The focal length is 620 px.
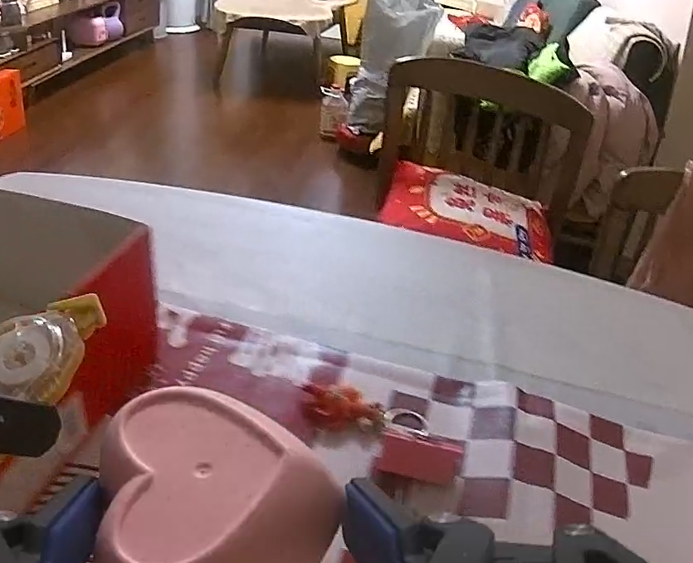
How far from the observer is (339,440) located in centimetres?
38.7

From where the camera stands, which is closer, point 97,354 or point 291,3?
point 97,354

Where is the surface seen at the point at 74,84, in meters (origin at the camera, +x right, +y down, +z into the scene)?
(-1.496, -1.166, 3.172)

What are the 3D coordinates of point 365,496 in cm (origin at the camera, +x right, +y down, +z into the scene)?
(0.5, 4.2, 11.7)

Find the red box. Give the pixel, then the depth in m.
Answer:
(123, 311), 0.366 m

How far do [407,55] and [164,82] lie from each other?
5.225 feet

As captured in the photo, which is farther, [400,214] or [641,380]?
[400,214]

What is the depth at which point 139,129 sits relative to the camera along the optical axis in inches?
105.10

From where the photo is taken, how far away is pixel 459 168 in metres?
1.783

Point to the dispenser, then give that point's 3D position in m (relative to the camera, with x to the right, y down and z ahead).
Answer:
(27, 361), at (-0.103, 0.025, 0.181)

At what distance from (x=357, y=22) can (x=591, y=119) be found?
3436mm

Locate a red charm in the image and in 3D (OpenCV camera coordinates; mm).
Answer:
(339,403), at (-4, 79, 399)

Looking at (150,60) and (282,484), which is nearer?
(282,484)

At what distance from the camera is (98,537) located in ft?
0.340

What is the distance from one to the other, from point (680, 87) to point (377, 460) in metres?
1.903

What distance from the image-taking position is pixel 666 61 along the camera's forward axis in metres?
1.713

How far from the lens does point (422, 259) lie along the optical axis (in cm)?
58.4

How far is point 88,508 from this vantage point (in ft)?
0.352

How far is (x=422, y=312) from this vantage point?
515 millimetres

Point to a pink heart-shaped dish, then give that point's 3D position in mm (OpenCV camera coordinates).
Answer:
(214,511), at (-24, 43, 109)

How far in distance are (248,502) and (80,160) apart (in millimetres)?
2537
